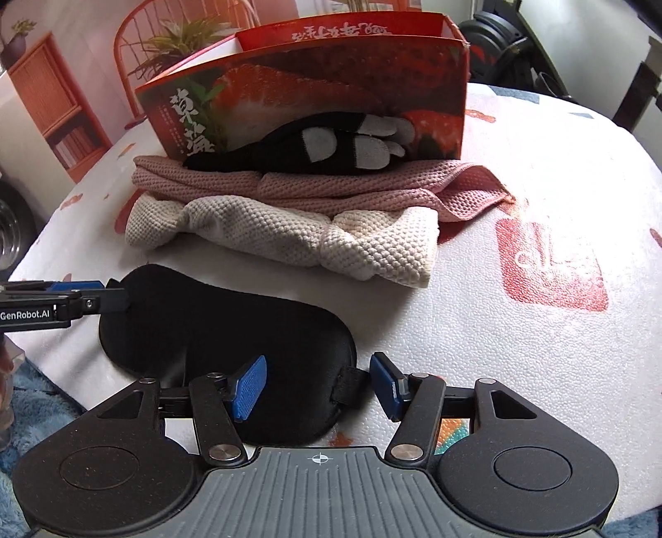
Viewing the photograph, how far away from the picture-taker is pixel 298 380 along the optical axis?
151mm

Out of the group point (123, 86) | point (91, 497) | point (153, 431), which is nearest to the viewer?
point (91, 497)

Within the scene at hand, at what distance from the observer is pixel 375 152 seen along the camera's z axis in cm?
20.3

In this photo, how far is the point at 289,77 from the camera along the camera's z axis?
0.198 metres

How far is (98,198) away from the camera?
37.8 centimetres

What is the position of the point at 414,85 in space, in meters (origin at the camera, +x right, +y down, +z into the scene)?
(0.069, -0.144, 0.177)

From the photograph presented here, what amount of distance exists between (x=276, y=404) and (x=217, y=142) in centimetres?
25.2

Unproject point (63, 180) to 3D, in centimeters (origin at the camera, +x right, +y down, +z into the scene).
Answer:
(-101.4, -43.9, 87.3)

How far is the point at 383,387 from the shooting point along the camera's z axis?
0.107m

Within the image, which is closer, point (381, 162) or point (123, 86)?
point (381, 162)

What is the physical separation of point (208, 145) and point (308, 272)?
0.594 feet

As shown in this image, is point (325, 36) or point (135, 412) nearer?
point (135, 412)

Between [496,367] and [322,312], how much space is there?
10.8 cm

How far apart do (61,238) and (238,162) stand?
332 millimetres

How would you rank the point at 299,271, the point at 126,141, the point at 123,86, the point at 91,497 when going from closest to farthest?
1. the point at 91,497
2. the point at 299,271
3. the point at 126,141
4. the point at 123,86

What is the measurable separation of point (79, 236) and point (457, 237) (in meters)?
0.450

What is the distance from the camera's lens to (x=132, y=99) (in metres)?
0.661

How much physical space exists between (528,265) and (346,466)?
0.668 ft

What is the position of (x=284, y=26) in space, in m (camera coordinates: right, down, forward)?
(-0.045, -0.375, 0.320)

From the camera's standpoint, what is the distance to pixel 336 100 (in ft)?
0.672

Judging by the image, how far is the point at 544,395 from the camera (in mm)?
137

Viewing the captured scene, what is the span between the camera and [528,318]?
165 mm

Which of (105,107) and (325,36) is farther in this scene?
(105,107)
